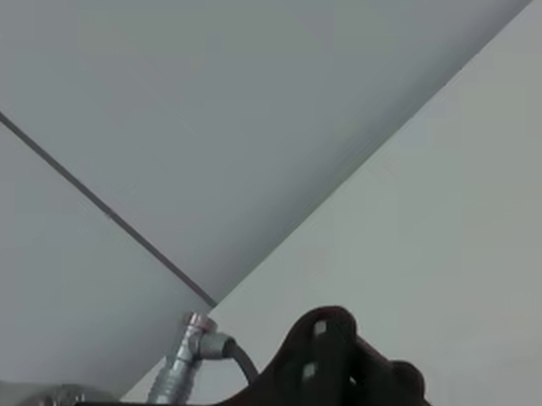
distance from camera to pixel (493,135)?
around 625 mm

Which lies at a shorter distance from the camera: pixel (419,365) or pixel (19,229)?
pixel (419,365)

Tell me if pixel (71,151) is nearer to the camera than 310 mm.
no

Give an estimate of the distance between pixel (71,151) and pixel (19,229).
around 53 mm

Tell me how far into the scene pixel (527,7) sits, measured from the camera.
around 703 mm

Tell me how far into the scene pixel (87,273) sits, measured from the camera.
around 690 mm

